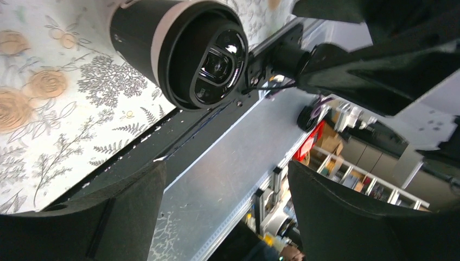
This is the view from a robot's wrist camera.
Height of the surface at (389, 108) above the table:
24.3 cm
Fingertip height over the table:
18.2 cm
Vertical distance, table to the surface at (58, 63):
0.0 cm
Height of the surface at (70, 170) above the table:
0.0 cm
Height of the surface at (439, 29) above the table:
24.6 cm
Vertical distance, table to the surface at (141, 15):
6.4 cm
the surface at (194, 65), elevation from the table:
12.9 cm
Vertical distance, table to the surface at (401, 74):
24.0 cm
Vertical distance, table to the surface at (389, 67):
23.1 cm
